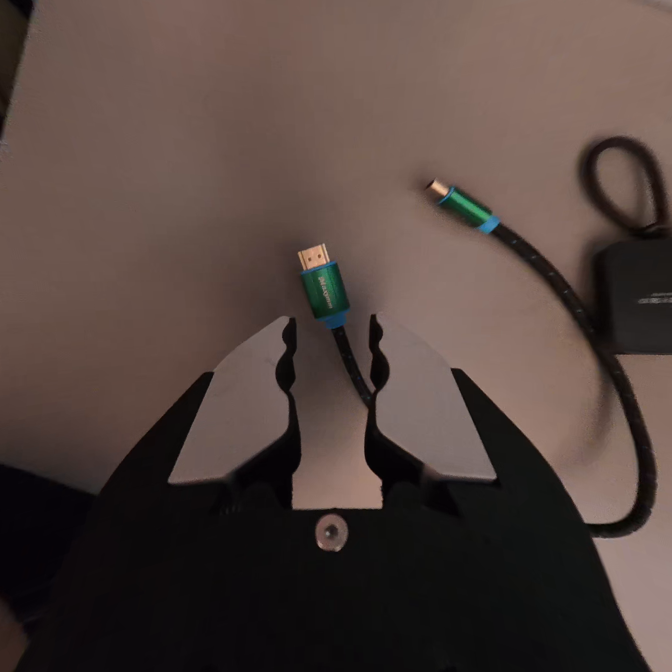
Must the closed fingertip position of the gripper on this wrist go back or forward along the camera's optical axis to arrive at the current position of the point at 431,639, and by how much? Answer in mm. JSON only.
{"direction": "back", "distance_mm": 106}

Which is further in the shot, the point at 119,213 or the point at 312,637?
the point at 119,213

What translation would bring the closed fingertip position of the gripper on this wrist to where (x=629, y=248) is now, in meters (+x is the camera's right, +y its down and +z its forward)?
(0.158, -0.039, 0.006)

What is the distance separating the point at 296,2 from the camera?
0.524 feet

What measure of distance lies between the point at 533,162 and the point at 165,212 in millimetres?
218

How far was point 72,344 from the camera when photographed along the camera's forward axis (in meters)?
0.173

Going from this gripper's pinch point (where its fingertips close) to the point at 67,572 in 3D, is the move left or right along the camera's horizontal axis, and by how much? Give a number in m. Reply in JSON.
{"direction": "left", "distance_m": 0.045}

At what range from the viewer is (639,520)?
146 millimetres

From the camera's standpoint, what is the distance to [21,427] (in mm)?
177

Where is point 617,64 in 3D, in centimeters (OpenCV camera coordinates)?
(15.8, -15.2, 15.8)

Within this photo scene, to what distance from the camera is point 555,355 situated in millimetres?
169

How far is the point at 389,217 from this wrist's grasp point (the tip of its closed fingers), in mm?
74

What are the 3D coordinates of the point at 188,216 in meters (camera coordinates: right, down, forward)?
(-0.088, -0.071, 0.168)

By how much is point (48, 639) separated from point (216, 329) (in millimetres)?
142

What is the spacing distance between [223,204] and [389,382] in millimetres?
147

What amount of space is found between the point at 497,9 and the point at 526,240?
0.423 feet

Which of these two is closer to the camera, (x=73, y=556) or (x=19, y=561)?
(x=73, y=556)

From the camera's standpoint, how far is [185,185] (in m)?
0.167

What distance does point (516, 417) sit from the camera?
0.563 feet

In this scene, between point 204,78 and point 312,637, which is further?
point 204,78

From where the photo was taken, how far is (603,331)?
158mm

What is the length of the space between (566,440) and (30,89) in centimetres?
38.0

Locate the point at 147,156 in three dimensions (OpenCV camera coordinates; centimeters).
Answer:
(-11.1, -10.6, 16.6)

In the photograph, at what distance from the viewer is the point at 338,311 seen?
0.144m

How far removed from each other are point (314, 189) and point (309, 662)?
0.183 metres
